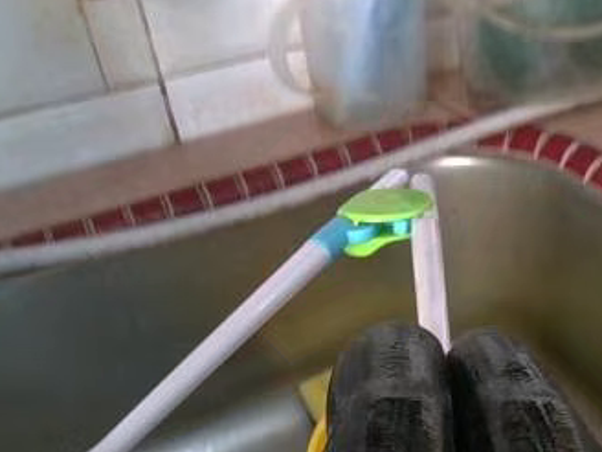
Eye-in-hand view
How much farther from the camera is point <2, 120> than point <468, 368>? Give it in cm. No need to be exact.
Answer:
My estimate is 33 cm.
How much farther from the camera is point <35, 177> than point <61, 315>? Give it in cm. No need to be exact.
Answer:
My estimate is 6 cm.
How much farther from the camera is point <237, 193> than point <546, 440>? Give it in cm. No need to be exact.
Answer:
My estimate is 32 cm.
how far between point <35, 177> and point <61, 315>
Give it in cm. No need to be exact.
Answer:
~10 cm
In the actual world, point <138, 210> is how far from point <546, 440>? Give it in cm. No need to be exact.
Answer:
About 33 cm apart.
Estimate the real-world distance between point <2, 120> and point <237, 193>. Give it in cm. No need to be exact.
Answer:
~13 cm
